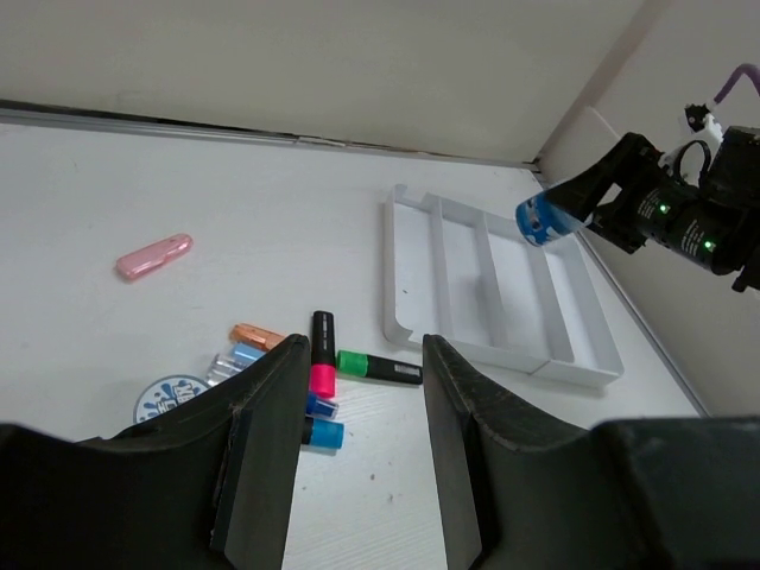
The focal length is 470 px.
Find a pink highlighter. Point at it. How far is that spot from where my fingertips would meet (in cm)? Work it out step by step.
Where the fingertips would meet: at (364, 342), depth ~ 14.9 cm
Pink highlighter: at (146, 260), depth ~ 48.7 cm
Ahead = object depth - fingertip depth = 48.7 - 14.9 = 33.8 cm
Right of the fingertips ~ -24.4 cm
Down from the fingertips ~ -4.9 cm
Straight-line distance = sqrt(ahead**2 + right**2 + down**2) = sqrt(33.8**2 + (-24.4)**2 + (-4.9)**2) = 42.0 cm
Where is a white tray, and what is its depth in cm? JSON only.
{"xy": [513, 303], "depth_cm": 69.3}
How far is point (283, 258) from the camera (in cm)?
57.6
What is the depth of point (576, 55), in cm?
81.4
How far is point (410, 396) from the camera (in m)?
0.533
